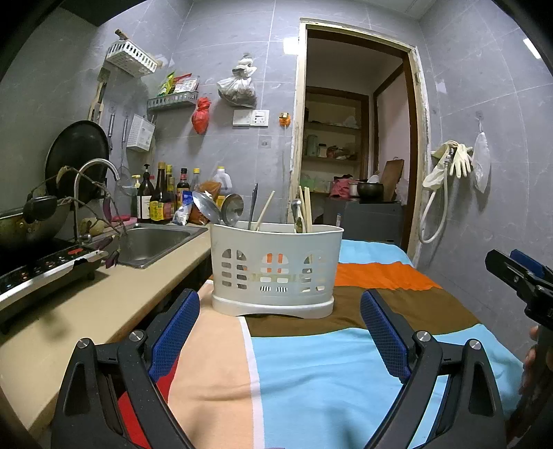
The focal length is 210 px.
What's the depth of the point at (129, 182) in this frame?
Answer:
The depth is 79.8 centimeters.
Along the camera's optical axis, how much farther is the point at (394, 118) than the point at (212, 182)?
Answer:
The point at (394, 118) is farther by 57.4 centimeters.
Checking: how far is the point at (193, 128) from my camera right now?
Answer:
92.5 centimeters or so.
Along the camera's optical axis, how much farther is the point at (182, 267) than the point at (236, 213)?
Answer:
I'd say 11.2 centimeters.
